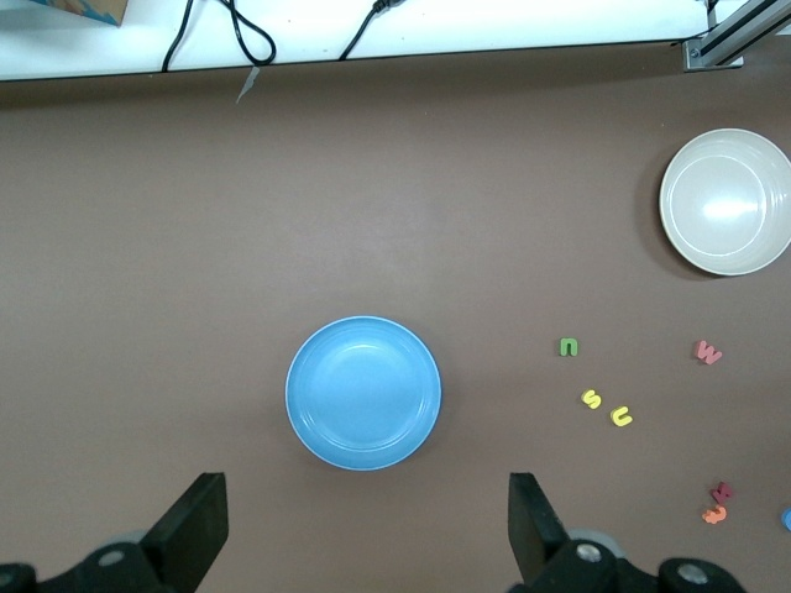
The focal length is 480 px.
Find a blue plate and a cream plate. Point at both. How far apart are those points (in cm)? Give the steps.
Blue plate: pixel (363, 393), depth ≈ 62.9 cm
Cream plate: pixel (724, 203), depth ≈ 65.4 cm
Gap across the image ≈ 55.7 cm
Depth gap = 65.4 − 62.9 = 2.5 cm
Straight-line distance = √(gap across the image² + depth gap²) = √(55.7² + 2.5²) = 55.8 cm
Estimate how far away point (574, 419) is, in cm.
65.1
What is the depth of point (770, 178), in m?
0.654
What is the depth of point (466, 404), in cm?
64.3
